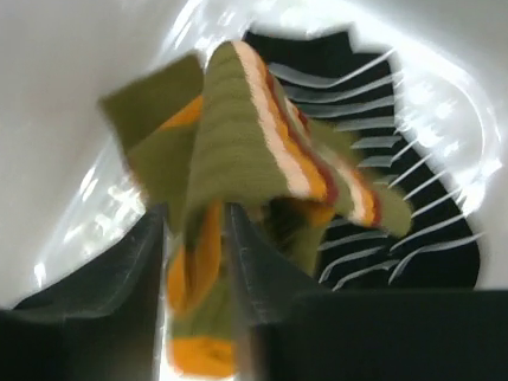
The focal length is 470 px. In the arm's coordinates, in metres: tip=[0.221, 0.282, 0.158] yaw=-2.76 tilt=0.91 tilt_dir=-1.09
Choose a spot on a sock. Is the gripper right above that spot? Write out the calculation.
Sock: at (339, 85)
Spot straight below the gripper: (198, 213)
Gap right in the picture ≈ 0.062 m
Gap up in the picture ≈ 0.061 m
Picture right, in the arm's axes = (cos(yaw), sin(yaw)) = (cos(-2.76), sin(-2.76)) = (-0.928, -0.372)
Picture up, in the arm's axes = (-sin(yaw), cos(yaw)) = (0.372, -0.928)
Move = gap right × picture right + gap up × picture up = 0.062 × (-0.928, -0.372) + 0.061 × (0.372, -0.928) = (-0.035, -0.080) m
Target = tip + move = (0.221, 0.282) + (-0.035, -0.080) = (0.186, 0.202) m
Length of the move = √((-0.035)² + (-0.080)²) = 0.087 m
Lined up (within 0.02 m)? 0.087 ≥ 0.02, so no
